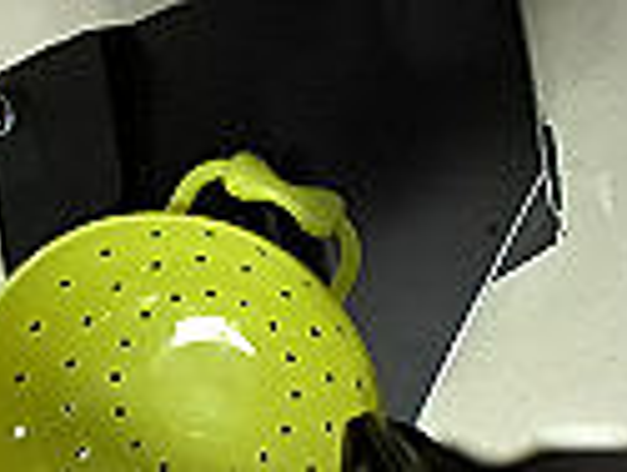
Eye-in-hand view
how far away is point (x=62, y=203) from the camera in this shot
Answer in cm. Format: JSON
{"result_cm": 54.7}
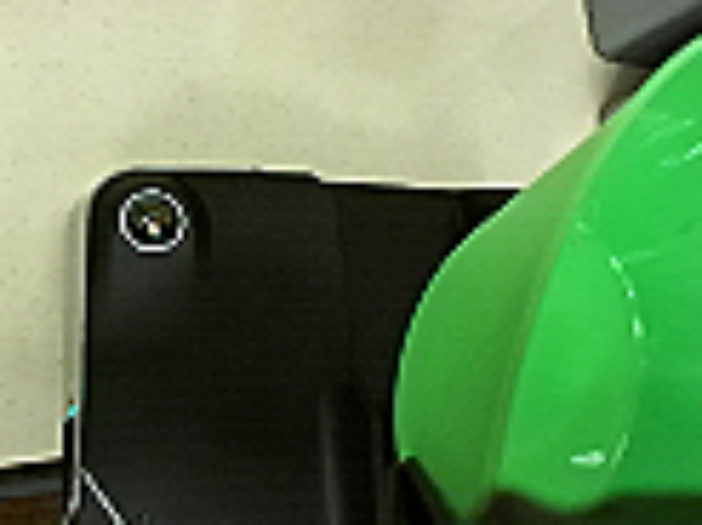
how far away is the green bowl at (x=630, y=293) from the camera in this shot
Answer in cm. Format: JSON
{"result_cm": 18.1}
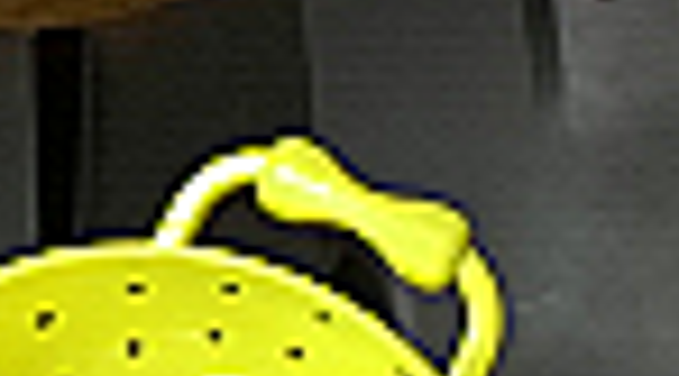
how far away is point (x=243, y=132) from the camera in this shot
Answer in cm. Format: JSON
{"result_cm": 53.6}
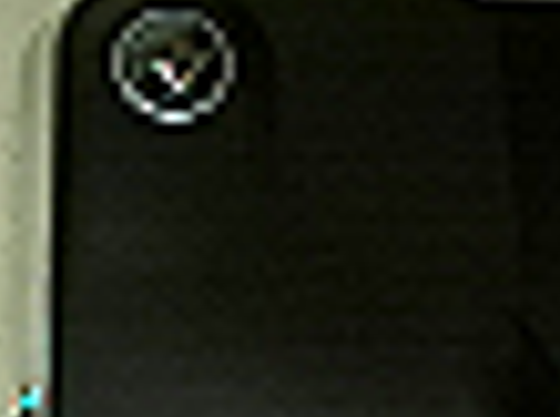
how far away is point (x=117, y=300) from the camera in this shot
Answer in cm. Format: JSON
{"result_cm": 45.0}
